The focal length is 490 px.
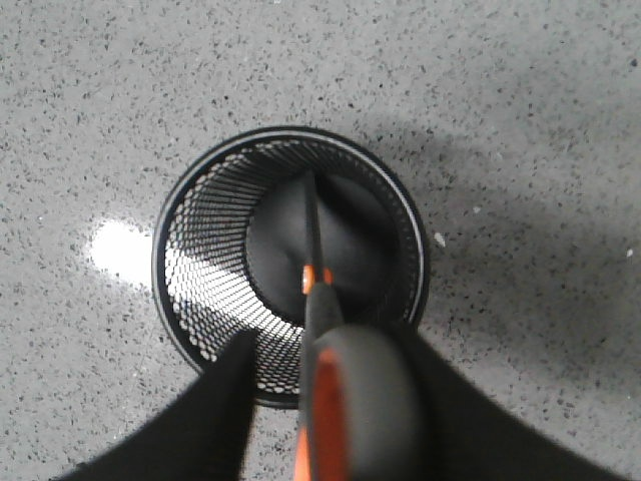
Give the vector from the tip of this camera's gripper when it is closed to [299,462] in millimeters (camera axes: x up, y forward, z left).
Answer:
(-16, -16, 6)

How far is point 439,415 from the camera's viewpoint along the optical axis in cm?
7.7

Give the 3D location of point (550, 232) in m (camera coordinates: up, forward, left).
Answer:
(-0.001, 0.239, -0.109)

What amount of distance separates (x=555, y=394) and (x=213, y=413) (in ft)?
0.685

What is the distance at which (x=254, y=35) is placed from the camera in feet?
0.835

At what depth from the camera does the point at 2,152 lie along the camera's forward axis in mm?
268

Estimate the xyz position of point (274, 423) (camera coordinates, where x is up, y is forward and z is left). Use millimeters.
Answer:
(-99, 252, 25)

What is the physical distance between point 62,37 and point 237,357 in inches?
9.58

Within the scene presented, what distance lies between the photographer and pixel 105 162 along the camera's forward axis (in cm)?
26.2

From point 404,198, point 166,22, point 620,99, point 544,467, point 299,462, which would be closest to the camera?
point 544,467

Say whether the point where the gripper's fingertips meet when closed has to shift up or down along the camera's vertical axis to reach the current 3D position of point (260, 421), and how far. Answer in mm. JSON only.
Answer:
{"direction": "down", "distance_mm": 66}

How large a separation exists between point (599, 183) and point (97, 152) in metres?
0.254

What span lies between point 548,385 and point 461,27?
7.07 inches

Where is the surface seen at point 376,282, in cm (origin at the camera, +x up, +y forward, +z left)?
(-2.6, 24.1, -2.5)

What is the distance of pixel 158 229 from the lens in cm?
16.1

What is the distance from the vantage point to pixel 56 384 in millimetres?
264

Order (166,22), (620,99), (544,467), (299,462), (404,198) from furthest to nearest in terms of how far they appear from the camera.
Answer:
(166,22) > (620,99) > (404,198) > (299,462) > (544,467)

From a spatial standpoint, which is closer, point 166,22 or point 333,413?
point 333,413

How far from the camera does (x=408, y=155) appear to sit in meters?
0.246

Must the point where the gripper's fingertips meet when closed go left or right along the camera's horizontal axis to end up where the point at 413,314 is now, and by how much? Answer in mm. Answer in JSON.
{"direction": "right", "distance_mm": 27}

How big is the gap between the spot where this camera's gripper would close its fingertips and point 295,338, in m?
0.111

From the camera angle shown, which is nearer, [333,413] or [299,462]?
[333,413]

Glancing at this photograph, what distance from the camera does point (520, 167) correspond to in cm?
24.1

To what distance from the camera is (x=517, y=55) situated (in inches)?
9.50

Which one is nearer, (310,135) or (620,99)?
(310,135)

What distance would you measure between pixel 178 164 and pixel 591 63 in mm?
211

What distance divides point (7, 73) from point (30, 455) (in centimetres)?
20.7
